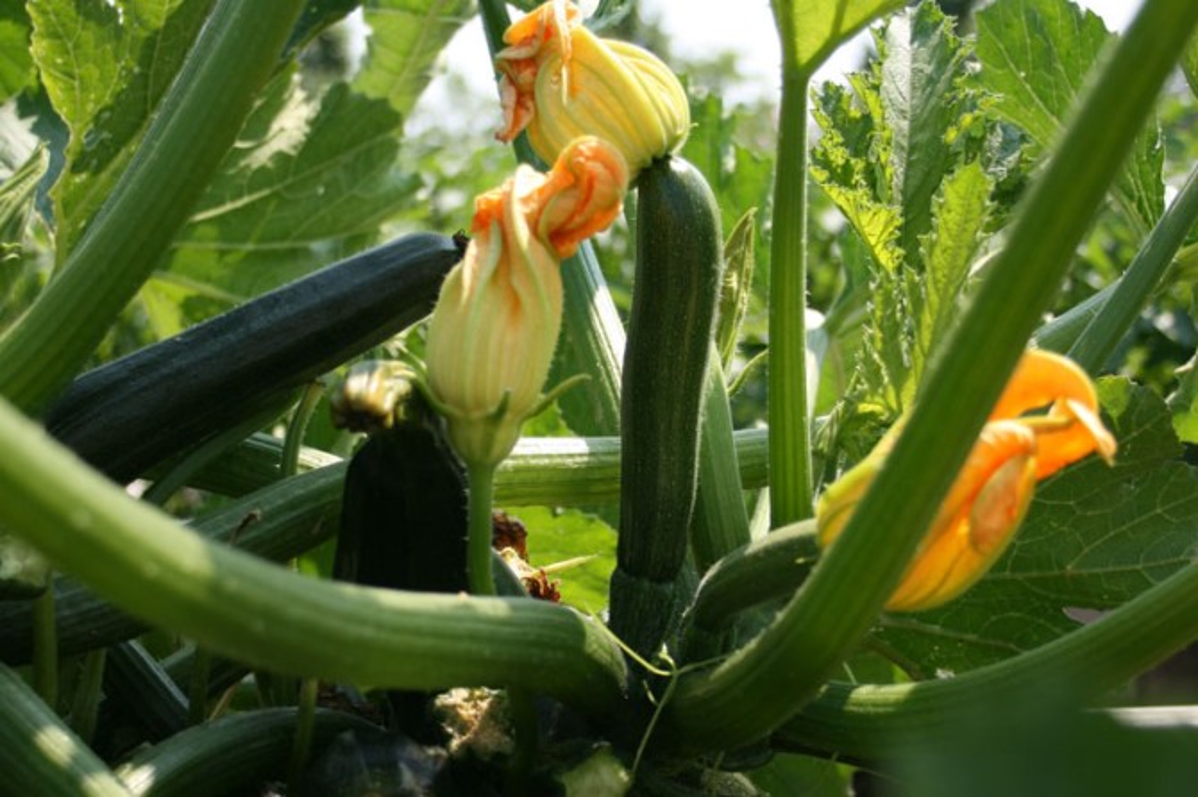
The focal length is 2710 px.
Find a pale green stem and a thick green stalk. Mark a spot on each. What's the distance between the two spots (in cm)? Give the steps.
Pale green stem: pixel (791, 315), depth ≈ 101.4 cm
Thick green stalk: pixel (512, 478), depth ≈ 108.5 cm
Offset across the image ≈ 12.4 cm
Depth offset = 108.5 - 101.4 = 7.1 cm
Distance = √(offset across the image² + depth offset²) = √(12.4² + 7.1²) = 14.3 cm
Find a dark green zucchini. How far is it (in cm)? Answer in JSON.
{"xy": [662, 394], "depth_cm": 97.7}
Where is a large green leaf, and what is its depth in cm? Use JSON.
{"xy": [294, 192], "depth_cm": 145.4}
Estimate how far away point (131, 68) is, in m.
1.08
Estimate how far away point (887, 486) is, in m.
0.79
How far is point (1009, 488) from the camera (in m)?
0.83
